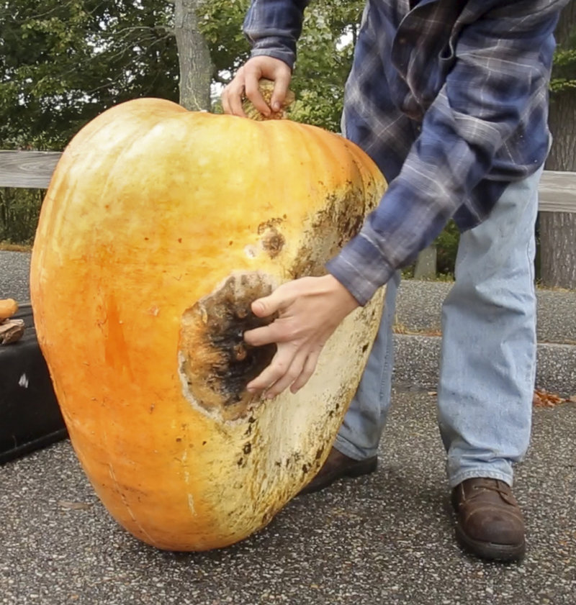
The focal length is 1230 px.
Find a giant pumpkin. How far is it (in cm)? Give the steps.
Position in the image: (186, 311)
Edge pixels: (186, 548), (200, 113)
Span in pixels = √((200 − 186)² + (548 − 113)²) = 435 px
True span ≈ 81.4 cm
Depth = focal length × true span / span in pixels = 1230 × 81.4 / 435 = 230.2 cm
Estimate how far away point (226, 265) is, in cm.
225.0
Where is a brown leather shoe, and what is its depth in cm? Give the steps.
Position in the image: (489, 519)
Edge pixels: (466, 479), (511, 560)
Span in pixels = √((511 − 466)² + (560 − 479)²) = 93 px
True span ≈ 19.8 cm
Depth = focal length × true span / span in pixels = 1230 × 19.8 / 93 = 261.9 cm
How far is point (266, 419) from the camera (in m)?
2.386
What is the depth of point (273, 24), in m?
2.885
